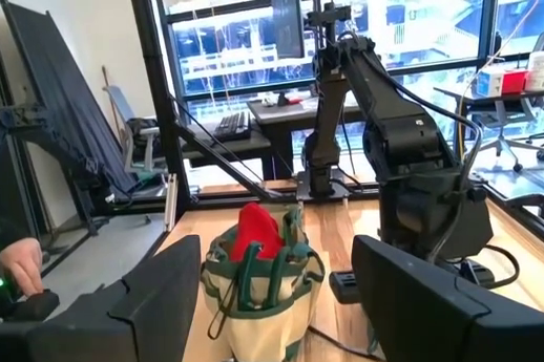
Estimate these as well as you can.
How much farther forward along the tool axis is the bag seen at (260, 292) than the fingertips?
[A] 398 millimetres [B] 208 millimetres [C] 760 millimetres

[B] 208 millimetres

Say whether I should move up or down, in my camera's view, to point at the bag seen at (260, 292).
[A] down [B] up

[A] down

